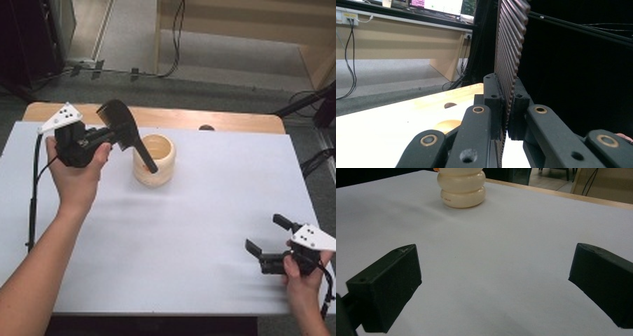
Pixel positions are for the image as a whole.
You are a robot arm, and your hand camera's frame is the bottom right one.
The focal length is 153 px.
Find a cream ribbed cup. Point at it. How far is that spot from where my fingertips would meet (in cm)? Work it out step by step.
Where the fingertips would meet: pixel (496, 260), depth ≈ 11.2 cm
Cream ribbed cup: pixel (461, 187), depth ≈ 29.7 cm
Forward = object depth - fingertip depth = 29.7 - 11.2 = 18.5 cm
Right of the fingertips ≈ -5.3 cm
Down from the fingertips ≈ -13.3 cm
Straight-line distance = √(forward² + right² + down²) = √(18.5² + (-5.3)² + (-13.3)²) = 23.4 cm
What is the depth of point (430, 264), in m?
0.199
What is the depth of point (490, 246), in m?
0.225
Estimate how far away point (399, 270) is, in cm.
7.1
